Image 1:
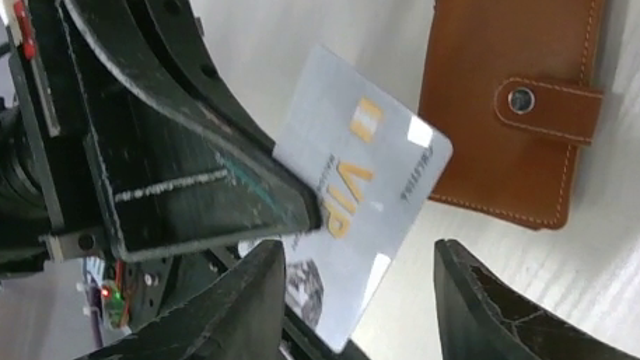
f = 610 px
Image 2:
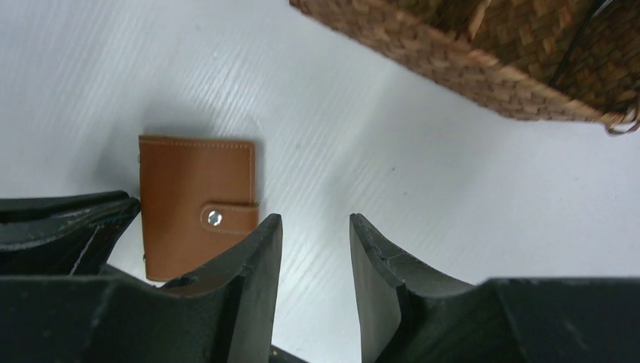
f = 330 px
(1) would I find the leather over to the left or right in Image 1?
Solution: right
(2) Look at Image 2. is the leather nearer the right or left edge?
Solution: left
